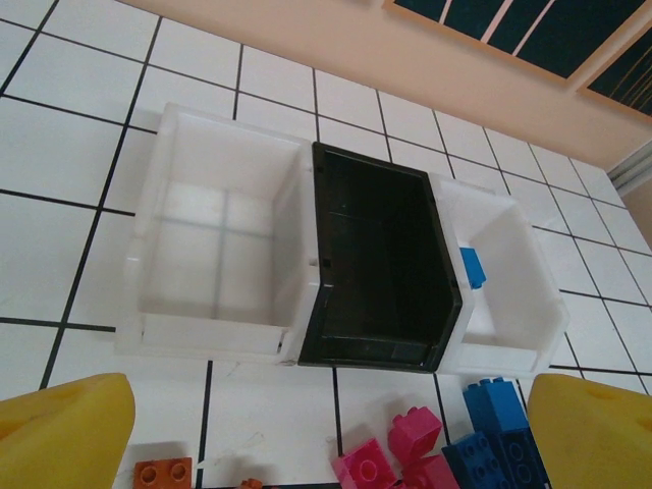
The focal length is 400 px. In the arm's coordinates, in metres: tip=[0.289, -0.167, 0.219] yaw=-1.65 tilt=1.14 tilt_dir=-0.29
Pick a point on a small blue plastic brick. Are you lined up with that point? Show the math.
Small blue plastic brick: pixel (494, 408)
Going straight down, the gripper lands at: (194, 480)
Offset right in the picture ~ 0.231 m
Offset up in the picture ~ 0.062 m
Picture right, in the arm's axes = (cos(yaw), sin(yaw)) = (cos(-1.65), sin(-1.65)) = (-0.079, -0.997)
Picture up, in the arm's axes = (-sin(yaw), cos(yaw)) = (0.997, -0.079)
Move = offset right * picture right + offset up * picture up = 0.231 * (-0.079, -0.997) + 0.062 * (0.997, -0.079) = (0.044, -0.235) m
Goal = tip + move = (0.289, -0.167) + (0.044, -0.235) = (0.333, -0.402) m
Distance to move = sqrt(0.044**2 + (-0.235)**2) = 0.239 m
Lined up (within 0.02 m)? 0.239 >= 0.02, so no
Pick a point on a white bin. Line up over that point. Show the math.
White bin: pixel (222, 270)
Going straight down, the gripper lands at: (194, 480)
Offset right in the picture ~ -0.002 m
Offset up in the picture ~ 0.155 m
Picture right, in the arm's axes = (cos(yaw), sin(yaw)) = (cos(-1.65), sin(-1.65)) = (-0.079, -0.997)
Picture up, in the arm's axes = (-sin(yaw), cos(yaw)) = (0.997, -0.079)
Move = offset right * picture right + offset up * picture up = -0.002 * (-0.079, -0.997) + 0.155 * (0.997, -0.079) = (0.155, -0.010) m
Goal = tip + move = (0.289, -0.167) + (0.155, -0.010) = (0.444, -0.177) m
Distance to move = sqrt(0.155**2 + (-0.010)**2) = 0.155 m
Lined up before moving (within 0.02 m)? 0.155 >= 0.02, so no
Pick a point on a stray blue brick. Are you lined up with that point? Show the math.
Stray blue brick: pixel (476, 275)
Going straight down, the gripper lands at: (194, 480)
Offset right in the picture ~ 0.241 m
Offset up in the picture ~ 0.191 m
Picture right, in the arm's axes = (cos(yaw), sin(yaw)) = (cos(-1.65), sin(-1.65)) = (-0.079, -0.997)
Picture up, in the arm's axes = (-sin(yaw), cos(yaw)) = (0.997, -0.079)
Move = offset right * picture right + offset up * picture up = 0.241 * (-0.079, -0.997) + 0.191 * (0.997, -0.079) = (0.171, -0.255) m
Goal = tip + move = (0.289, -0.167) + (0.171, -0.255) = (0.460, -0.422) m
Distance to move = sqrt(0.171**2 + (-0.255)**2) = 0.307 m
Lined up (within 0.02 m)? 0.307 >= 0.02, so no
